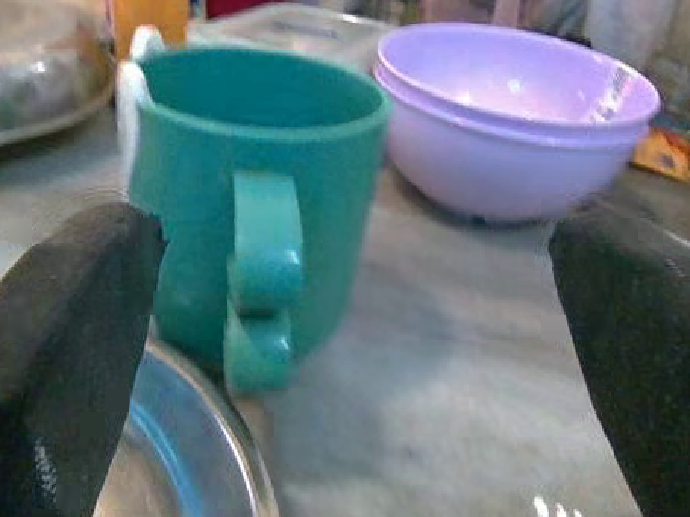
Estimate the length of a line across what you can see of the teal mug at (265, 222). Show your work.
True span: about 6.7 cm
Edges: (130, 191), (360, 244)
Span in the image = sqrt((360 - 130)^2 + (244 - 191)^2) = 236 px
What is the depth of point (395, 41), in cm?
32.3
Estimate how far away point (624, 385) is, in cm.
7.8
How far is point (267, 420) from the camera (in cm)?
19.0
